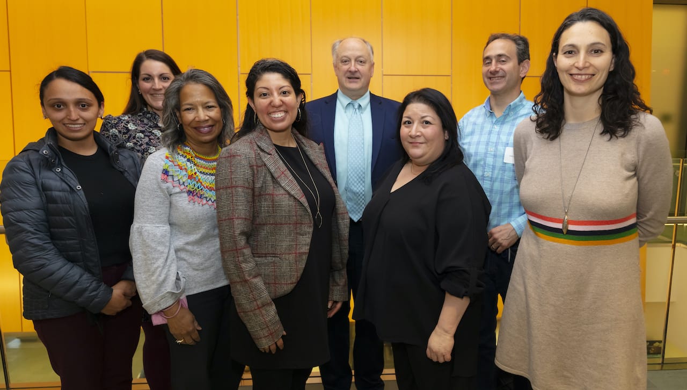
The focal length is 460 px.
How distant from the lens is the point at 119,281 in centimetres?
200

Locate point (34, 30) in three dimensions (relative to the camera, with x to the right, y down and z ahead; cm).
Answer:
(-336, -179, 498)

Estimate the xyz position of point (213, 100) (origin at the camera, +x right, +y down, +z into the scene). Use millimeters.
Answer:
(-548, -398, 1942)

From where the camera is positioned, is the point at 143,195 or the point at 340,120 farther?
the point at 340,120

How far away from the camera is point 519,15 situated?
17.4 feet

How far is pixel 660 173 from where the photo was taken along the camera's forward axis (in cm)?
160

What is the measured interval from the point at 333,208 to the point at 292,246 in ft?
0.98

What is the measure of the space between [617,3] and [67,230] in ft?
20.0

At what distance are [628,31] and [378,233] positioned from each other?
208 inches

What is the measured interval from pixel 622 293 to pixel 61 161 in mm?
2214

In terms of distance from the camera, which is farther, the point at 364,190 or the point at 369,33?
the point at 369,33

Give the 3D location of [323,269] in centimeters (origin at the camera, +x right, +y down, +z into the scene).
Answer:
(-8, 31, 193)

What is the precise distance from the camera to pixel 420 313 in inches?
70.4

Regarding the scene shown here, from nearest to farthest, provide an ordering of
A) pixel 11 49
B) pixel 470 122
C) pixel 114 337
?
pixel 114 337, pixel 470 122, pixel 11 49

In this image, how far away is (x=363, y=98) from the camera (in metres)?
2.76

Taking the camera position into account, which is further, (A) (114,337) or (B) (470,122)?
(B) (470,122)

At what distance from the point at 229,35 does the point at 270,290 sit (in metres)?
4.07

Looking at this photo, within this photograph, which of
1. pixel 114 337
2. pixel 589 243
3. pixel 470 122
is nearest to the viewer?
pixel 589 243

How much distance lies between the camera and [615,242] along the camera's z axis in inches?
64.4

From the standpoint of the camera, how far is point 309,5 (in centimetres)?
514

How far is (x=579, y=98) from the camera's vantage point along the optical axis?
1.70 metres

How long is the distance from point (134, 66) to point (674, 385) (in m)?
3.72

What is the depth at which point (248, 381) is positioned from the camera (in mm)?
2904
